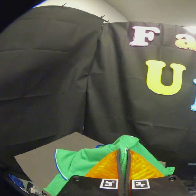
1. I need the actual distance from the grey counter at (46, 156) to the surface at (149, 99), not the on-screen one.
(A) 30 inches (B) 14 inches
(A) 30 inches
2. If I'm looking through this camera, how far away is the grey counter at (46, 156)?
(A) 10 inches (B) 17 inches
(A) 10 inches
3. If you measured straight from the surface at (158, 109) to the surface at (183, 132) with a ruler, what would you get?
(A) 6 inches (B) 18 inches (C) 8 inches (D) 12 inches
(D) 12 inches
4. How much distance separates the camera from the surface at (149, 99)?
(A) 90 inches (B) 51 inches (C) 29 inches (D) 16 inches
(C) 29 inches
5. Work out how far the surface at (137, 33) is from the surface at (59, 58).
(A) 28 inches (B) 14 inches (C) 109 inches (D) 55 inches
(A) 28 inches
6. In three-dimensional space, how far apart are the surface at (182, 148) and the surface at (173, 72)?
(A) 52 inches (B) 29 inches
(B) 29 inches
7. the depth at the surface at (137, 33)?
(A) 55 inches (B) 30 inches
(B) 30 inches
